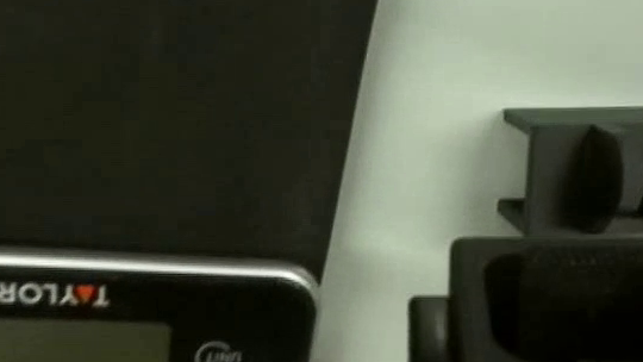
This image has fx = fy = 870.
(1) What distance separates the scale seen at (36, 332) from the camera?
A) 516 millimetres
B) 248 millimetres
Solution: B
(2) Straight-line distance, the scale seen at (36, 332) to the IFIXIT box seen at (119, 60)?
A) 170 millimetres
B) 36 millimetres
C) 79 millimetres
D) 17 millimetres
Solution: C
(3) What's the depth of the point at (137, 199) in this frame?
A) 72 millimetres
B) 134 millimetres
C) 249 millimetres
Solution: C
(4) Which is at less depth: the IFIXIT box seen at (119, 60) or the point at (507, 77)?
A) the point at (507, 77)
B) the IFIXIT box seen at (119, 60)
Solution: B
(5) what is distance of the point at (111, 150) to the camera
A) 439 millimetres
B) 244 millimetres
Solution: B
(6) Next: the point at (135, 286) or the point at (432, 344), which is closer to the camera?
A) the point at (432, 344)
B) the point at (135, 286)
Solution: A
